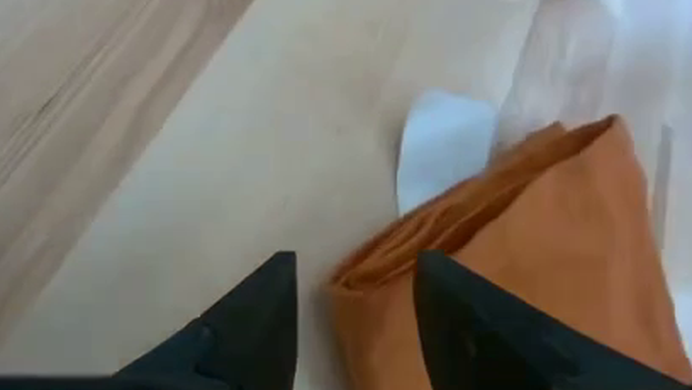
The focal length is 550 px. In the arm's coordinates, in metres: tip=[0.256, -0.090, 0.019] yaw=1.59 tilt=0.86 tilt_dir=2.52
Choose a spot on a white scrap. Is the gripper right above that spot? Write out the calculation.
White scrap: at (445, 150)
Going straight down, the gripper lands at: (285, 289)
Offset right in the image ≈ 0.052 m
Offset up in the image ≈ 0.045 m
Image right, in the arm's axes = (cos(yaw), sin(yaw)) = (cos(1.59), sin(1.59)) = (-0.019, 1.000)
Image up, in the arm's axes = (-sin(yaw), cos(yaw)) = (-1.000, -0.019)
Move = offset right * image right + offset up * image up = 0.052 * (-0.019, 1.000) + 0.045 * (-1.000, -0.019) = (-0.046, 0.051) m
New position = tip + move = (0.256, -0.090) + (-0.046, 0.051) = (0.210, -0.039) m
Length of the move = sqrt((-0.046)^2 + 0.051^2) = 0.069 m
Lined up (within 0.02 m)? 0.069 >= 0.02, so no
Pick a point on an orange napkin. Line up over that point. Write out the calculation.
Orange napkin: at (546, 277)
Going straight down, the gripper lands at: (285, 289)
Offset right in the image ≈ 0.074 m
Offset up in the image ≈ 0.006 m
Image right, in the arm's axes = (cos(yaw), sin(yaw)) = (cos(1.59), sin(1.59)) = (-0.019, 1.000)
Image up, in the arm's axes = (-sin(yaw), cos(yaw)) = (-1.000, -0.019)
Move = offset right * image right + offset up * image up = 0.074 * (-0.019, 1.000) + 0.006 * (-1.000, -0.019) = (-0.007, 0.074) m
New position = tip + move = (0.256, -0.090) + (-0.007, 0.074) = (0.249, -0.016) m
Length of the move = sqrt((-0.007)^2 + 0.074^2) = 0.074 m
Lined up before moving (within 0.02 m)? 0.074 >= 0.02, so no
